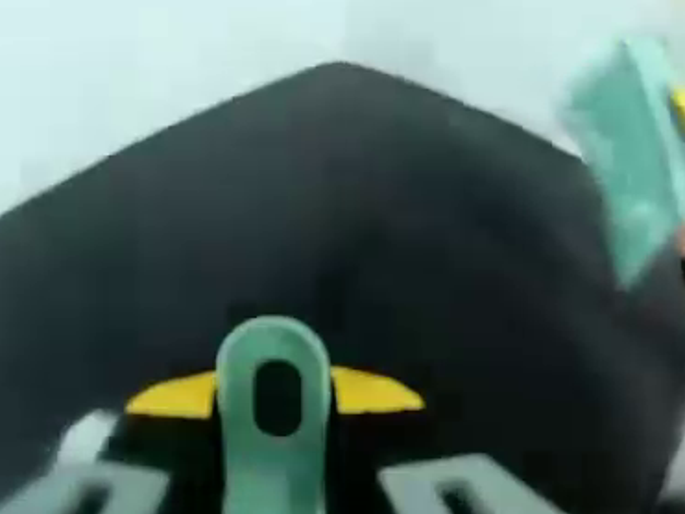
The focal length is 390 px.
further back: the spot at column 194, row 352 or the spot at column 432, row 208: The spot at column 432, row 208
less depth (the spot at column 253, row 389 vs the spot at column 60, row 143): The spot at column 253, row 389
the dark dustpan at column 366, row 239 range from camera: 35.5 centimeters
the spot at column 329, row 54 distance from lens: 63.9 centimeters
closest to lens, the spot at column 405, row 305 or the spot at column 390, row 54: The spot at column 405, row 305
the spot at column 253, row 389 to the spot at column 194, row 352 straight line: 18.6 centimeters
